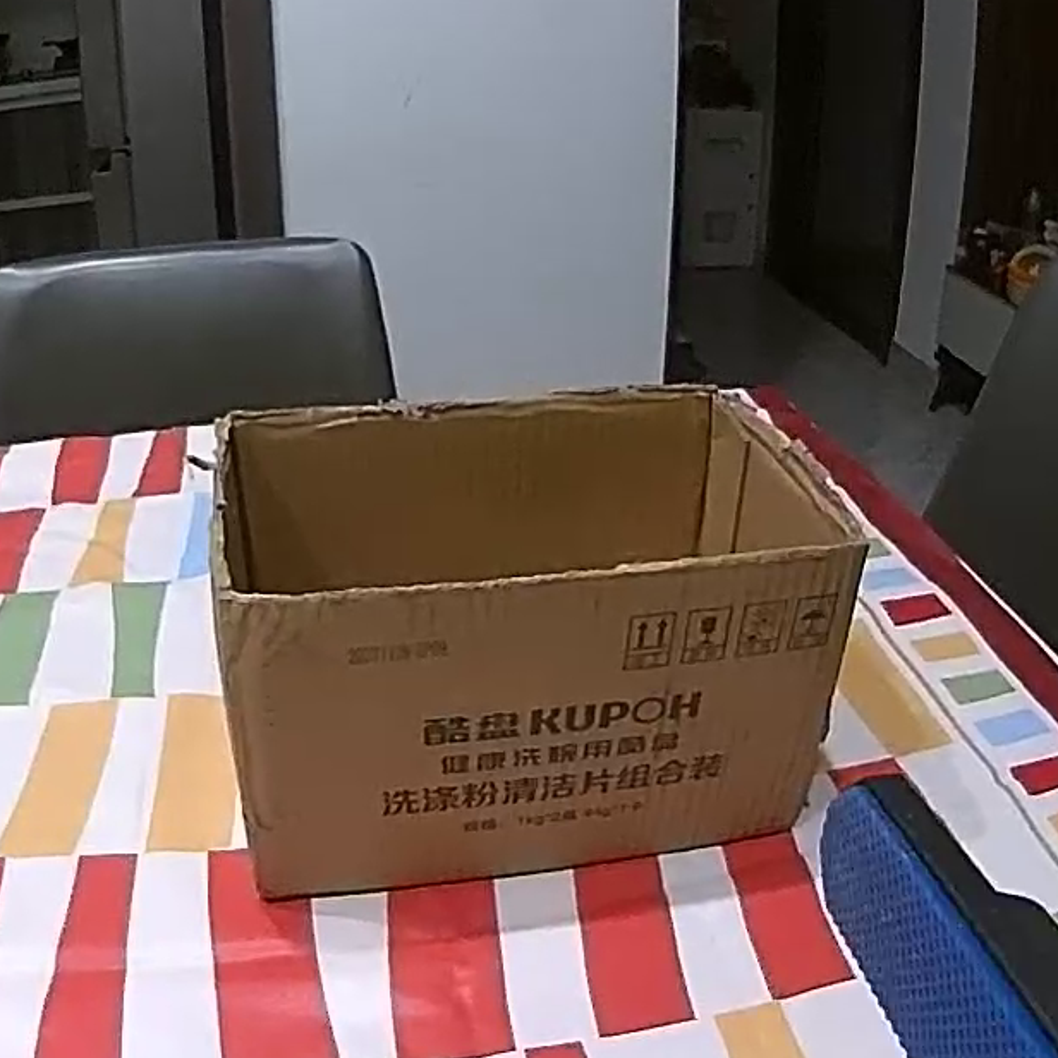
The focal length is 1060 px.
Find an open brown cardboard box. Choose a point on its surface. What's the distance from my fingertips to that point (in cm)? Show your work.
Where the fingertips would meet: at (385, 759), depth: about 13.1 cm
Open brown cardboard box: at (540, 670), depth: about 35.6 cm
Ahead = object depth - fingertip depth = 35.6 - 13.1 = 22.5 cm
Right of the fingertips: about 5.3 cm
Down from the fingertips: about 2.9 cm
Straight-line distance = sqrt(ahead^2 + right^2 + down^2) = sqrt(22.5^2 + 5.3^2 + 2.9^2) = 23.3 cm
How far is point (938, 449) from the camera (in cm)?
238.1
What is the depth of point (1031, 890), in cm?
37.1
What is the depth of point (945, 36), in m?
2.302
